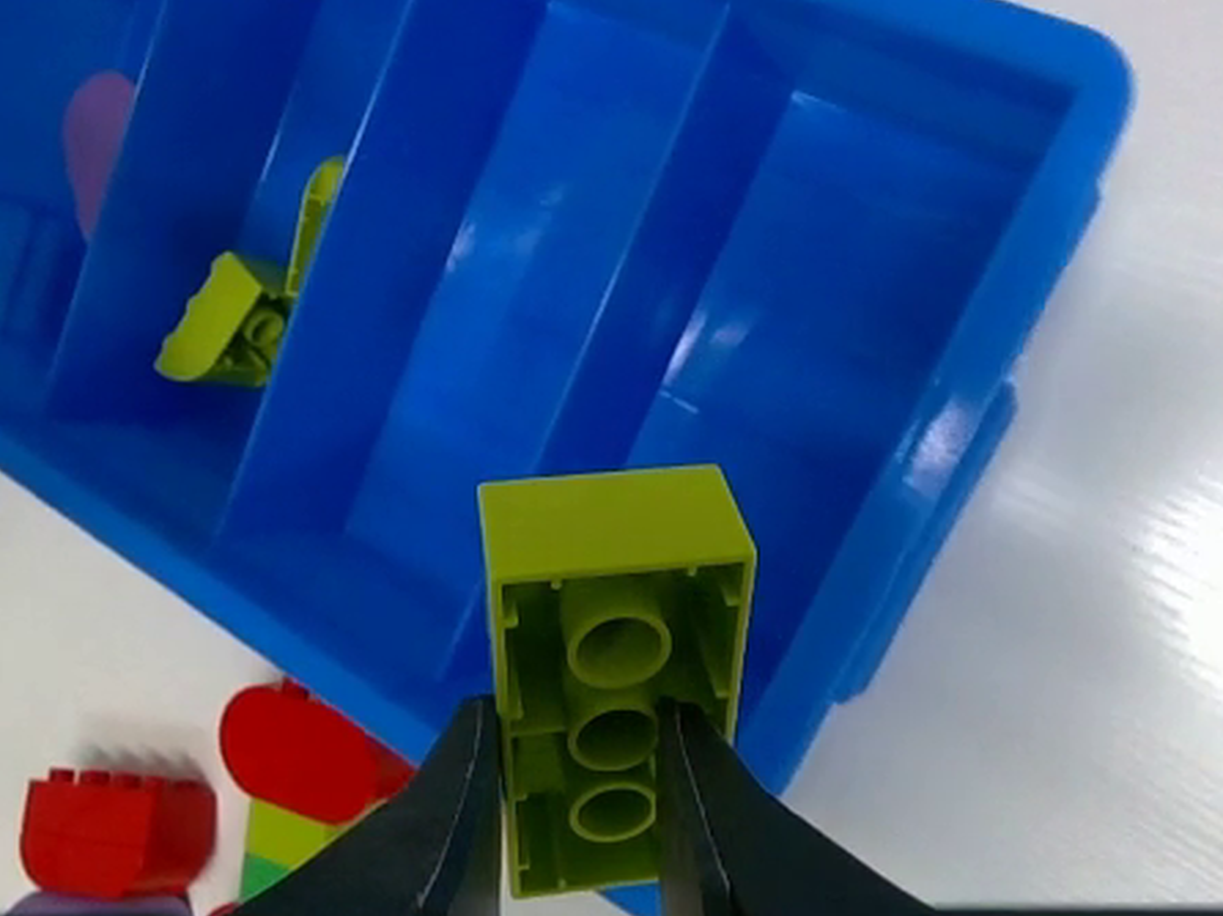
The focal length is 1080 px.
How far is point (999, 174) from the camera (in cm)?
26.9
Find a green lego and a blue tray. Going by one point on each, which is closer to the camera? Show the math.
Green lego: at (618, 571), depth ≈ 12.5 cm
Blue tray: at (708, 187), depth ≈ 27.4 cm
Depths: 12.5 < 27.4
Closer to the camera: green lego
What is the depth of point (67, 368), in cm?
33.6
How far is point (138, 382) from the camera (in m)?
0.360
